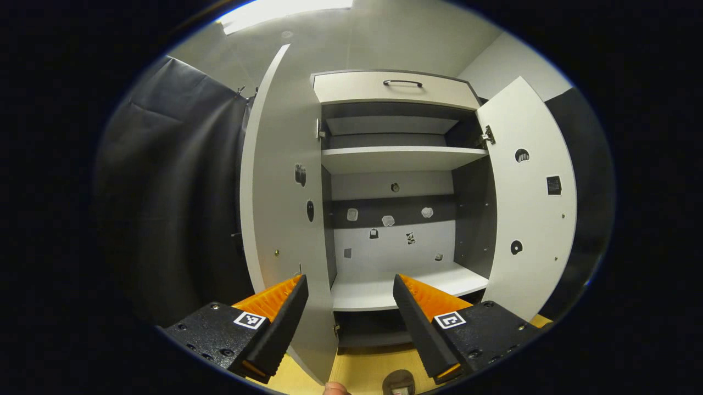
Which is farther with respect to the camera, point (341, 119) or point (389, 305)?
point (341, 119)

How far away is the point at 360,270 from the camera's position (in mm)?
620

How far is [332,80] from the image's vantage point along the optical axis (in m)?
0.427

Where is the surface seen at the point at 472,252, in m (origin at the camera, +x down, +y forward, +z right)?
(0.213, 0.493, 0.430)

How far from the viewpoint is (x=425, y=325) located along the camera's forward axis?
6.5 cm

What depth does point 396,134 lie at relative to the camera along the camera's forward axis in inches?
25.54

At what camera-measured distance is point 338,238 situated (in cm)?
62.7

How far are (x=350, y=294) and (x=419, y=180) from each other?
505 mm

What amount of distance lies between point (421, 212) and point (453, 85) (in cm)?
54.8

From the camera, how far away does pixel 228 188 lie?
0.657 m

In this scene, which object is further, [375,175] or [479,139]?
[375,175]

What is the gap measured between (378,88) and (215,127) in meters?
0.745

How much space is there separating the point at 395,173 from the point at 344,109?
31.0 cm

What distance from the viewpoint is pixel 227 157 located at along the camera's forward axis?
0.662m

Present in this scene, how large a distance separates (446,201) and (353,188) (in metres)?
0.358

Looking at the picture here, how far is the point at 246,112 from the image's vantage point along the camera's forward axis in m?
0.736

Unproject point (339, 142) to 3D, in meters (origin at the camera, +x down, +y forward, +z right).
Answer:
(-0.258, 0.670, -0.049)

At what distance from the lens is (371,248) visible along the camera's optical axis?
61.7cm

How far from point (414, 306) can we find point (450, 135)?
72.4cm

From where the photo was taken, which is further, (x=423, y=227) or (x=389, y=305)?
(x=423, y=227)

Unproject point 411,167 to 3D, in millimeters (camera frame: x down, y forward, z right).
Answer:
(-124, 558, 203)
